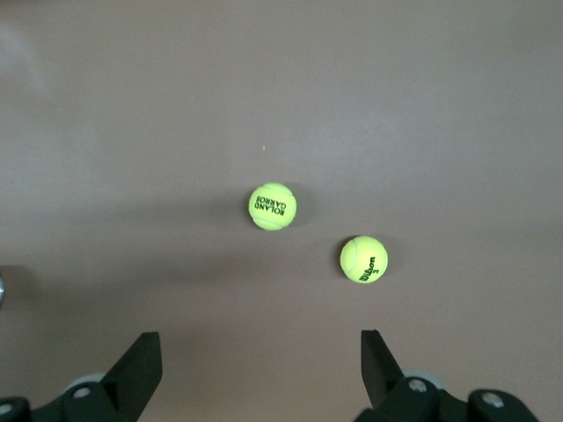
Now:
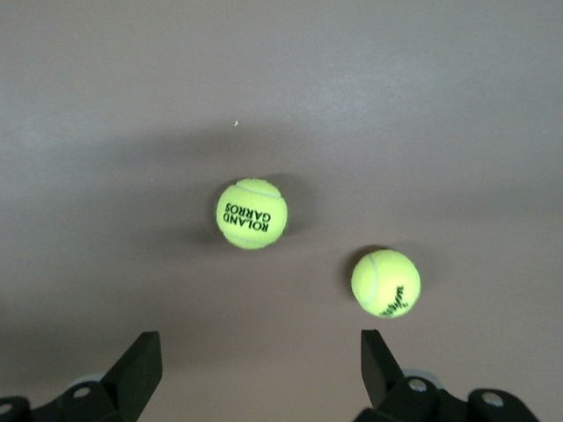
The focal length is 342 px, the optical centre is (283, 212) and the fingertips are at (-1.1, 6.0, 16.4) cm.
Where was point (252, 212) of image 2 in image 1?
[274, 202]
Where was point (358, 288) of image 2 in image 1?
[344, 261]
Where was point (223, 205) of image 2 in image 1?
[254, 197]
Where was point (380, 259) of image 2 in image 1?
[359, 240]
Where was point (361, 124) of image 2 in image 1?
[346, 151]
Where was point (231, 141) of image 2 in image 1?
[260, 160]
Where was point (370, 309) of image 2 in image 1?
[352, 275]
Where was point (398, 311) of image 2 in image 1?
[371, 276]
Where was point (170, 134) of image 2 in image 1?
[218, 154]
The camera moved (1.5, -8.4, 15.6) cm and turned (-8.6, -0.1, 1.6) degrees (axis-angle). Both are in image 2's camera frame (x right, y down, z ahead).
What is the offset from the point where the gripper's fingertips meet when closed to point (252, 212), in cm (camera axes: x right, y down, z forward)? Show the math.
In image 1: (274, 202)
Lens distortion: small
Without the rotation = (274, 202) rotated by (8.6, 0.1, -1.6) degrees = (273, 150)
Parallax in y = 150 - 212 = -62 px
Pixels from centre = 150 - 212 = -62 px
Depth = (focal length * move down - pixels from centre * move ahead) / parallax = (342 * (-8.4) - (-62) * 15.6) / (-62) = (-2872.8 - (-967.2)) / (-62) = -1905.6 / (-62) = 30.7 cm
Right of the camera = (x - centre x) * depth / focal length = (252 - 283) * 30.7 / 342 = -2.8 cm
Down from the camera = (y - centre y) * depth / focal length = (212 - 212) * 30.7 / 342 = 0.0 cm
Offset = (right, down, depth) - fingertips = (-2.8, 0.0, 30.7) - (-1.1, 6.0, 16.4) = (-1.7, -6.0, 14.3) cm
Between the fingers? no
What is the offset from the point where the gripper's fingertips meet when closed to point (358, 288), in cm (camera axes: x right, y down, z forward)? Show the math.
In image 1: (344, 261)
Lens distortion: small
Without the rotation = (344, 261) rotated by (8.6, 0.1, -1.6) degrees = (345, 208)
Parallax in y = 208 - 288 = -80 px
Pixels from centre = 208 - 212 = -4 px
Depth = (focal length * move down - pixels from centre * move ahead) / parallax = (342 * (-8.4) - (-4) * 15.6) / (-80) = (-2872.8 - (-62.4)) / (-80) = -2810.4 / (-80) = 35.1 cm
Right of the camera = (x - centre x) * depth / focal length = (358 - 283) * 35.1 / 342 = 7.7 cm
Down from the camera = (y - centre y) * depth / focal length = (288 - 212) * 35.1 / 342 = 7.8 cm
Offset = (right, down, depth) - fingertips = (7.7, 7.8, 35.1) - (-1.1, 6.0, 16.4) = (8.8, 1.8, 18.7) cm
Between the fingers? no
